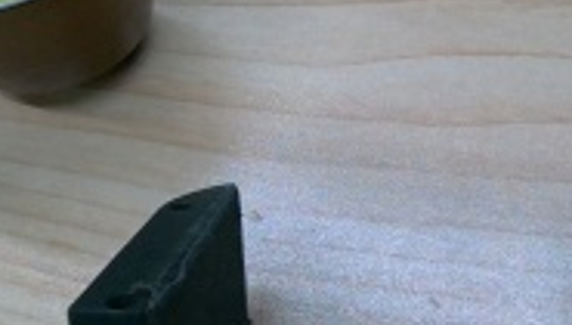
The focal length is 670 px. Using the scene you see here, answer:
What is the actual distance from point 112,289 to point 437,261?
2.35 inches

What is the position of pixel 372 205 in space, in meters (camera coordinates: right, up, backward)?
(0.015, -0.008, -0.115)

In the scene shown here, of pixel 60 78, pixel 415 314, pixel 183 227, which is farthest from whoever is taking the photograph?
pixel 60 78

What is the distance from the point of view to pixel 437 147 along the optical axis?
120 mm

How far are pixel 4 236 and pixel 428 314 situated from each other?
73 millimetres

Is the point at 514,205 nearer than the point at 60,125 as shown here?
Yes

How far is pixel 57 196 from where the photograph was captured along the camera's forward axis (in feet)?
0.41

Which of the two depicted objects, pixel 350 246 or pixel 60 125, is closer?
pixel 350 246

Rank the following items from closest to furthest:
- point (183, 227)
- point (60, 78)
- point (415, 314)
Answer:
point (183, 227) < point (415, 314) < point (60, 78)

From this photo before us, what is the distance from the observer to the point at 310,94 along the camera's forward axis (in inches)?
5.14

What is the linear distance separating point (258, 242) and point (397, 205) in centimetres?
2.5

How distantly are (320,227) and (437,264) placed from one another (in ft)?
0.07

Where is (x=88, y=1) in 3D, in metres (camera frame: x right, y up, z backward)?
(-0.029, 0.024, -0.108)

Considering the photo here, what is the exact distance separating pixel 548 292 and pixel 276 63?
0.07m

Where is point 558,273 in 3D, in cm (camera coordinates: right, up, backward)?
(4.5, -1.8, -10.4)

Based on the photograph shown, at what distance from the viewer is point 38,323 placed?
11.2 cm

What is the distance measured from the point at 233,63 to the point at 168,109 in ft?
0.05

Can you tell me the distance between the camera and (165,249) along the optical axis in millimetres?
72

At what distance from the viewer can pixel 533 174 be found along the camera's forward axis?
11.5 cm

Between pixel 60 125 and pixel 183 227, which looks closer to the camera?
pixel 183 227

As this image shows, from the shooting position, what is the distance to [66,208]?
12.3cm

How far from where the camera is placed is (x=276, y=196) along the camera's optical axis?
119 millimetres

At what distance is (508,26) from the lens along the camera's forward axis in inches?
5.29
